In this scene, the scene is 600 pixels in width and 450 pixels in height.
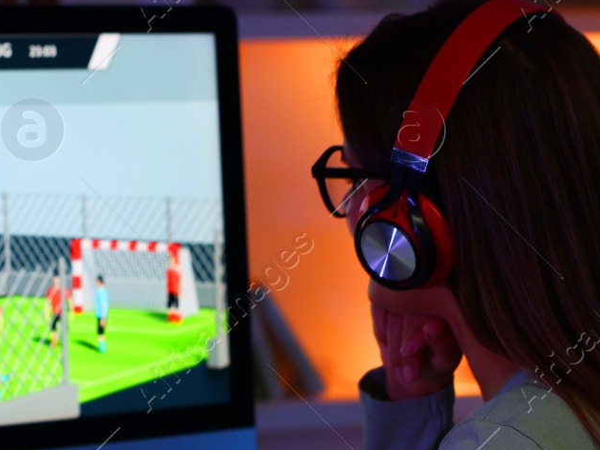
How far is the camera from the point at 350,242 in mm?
2698

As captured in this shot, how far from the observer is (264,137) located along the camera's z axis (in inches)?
100

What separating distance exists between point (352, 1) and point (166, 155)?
122 centimetres

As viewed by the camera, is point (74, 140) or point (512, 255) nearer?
point (512, 255)

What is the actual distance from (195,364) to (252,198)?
1212 mm

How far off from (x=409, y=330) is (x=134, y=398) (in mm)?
302

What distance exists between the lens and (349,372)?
8.66 feet

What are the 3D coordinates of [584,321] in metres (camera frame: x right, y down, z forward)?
(0.20, 0.07, 0.93)

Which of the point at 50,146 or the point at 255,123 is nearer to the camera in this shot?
the point at 50,146

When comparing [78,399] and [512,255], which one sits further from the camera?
[78,399]

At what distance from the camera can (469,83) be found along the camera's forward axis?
959mm

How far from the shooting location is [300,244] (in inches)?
103

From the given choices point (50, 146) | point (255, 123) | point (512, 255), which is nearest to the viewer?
point (512, 255)

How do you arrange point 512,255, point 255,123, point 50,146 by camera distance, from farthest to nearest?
point 255,123 → point 50,146 → point 512,255

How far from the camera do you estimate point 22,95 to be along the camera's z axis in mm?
1264

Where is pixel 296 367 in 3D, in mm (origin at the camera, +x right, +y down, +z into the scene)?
(-7, 250, 2333)

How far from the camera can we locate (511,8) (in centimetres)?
99

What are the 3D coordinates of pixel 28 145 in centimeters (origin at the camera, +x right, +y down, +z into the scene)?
(-26, -8, 127)

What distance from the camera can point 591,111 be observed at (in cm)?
97

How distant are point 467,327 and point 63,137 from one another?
0.47 m

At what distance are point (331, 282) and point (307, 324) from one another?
0.10 m

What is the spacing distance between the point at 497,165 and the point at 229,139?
0.46m

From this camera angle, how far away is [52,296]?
128cm
